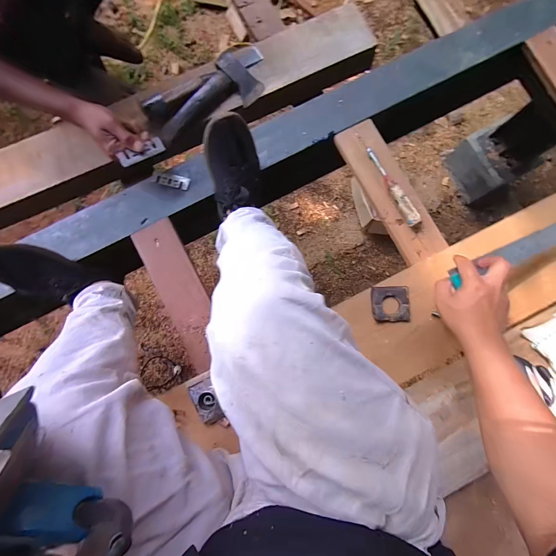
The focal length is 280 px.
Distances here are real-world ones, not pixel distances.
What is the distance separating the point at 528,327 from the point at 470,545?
42.5cm

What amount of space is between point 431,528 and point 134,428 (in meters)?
0.345

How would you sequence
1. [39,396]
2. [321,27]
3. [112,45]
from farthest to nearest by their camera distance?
[112,45] > [321,27] > [39,396]

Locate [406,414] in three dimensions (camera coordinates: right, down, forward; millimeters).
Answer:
(143, 153, 308)

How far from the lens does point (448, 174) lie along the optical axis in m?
1.587

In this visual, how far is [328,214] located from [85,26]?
3.953 feet

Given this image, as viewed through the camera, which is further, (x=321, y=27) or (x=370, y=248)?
(x=370, y=248)

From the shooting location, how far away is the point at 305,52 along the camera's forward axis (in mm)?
712

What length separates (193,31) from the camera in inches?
69.69

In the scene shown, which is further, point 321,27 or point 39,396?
point 321,27

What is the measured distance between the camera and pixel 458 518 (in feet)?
1.780

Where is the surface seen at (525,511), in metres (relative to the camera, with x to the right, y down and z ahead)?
(0.254, 0.239, 0.282)

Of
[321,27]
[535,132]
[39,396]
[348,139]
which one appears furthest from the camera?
[535,132]

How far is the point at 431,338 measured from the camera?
1.774ft

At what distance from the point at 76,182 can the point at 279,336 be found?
0.770 m

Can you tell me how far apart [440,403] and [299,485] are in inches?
13.88

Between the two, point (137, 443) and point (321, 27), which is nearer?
point (137, 443)

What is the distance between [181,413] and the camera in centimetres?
53.5

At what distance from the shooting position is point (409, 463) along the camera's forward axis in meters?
0.274

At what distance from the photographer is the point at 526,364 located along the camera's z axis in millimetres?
470

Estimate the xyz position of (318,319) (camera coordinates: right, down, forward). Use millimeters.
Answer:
(37, 38, 251)

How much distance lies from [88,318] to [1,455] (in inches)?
13.88

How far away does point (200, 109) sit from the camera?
669mm
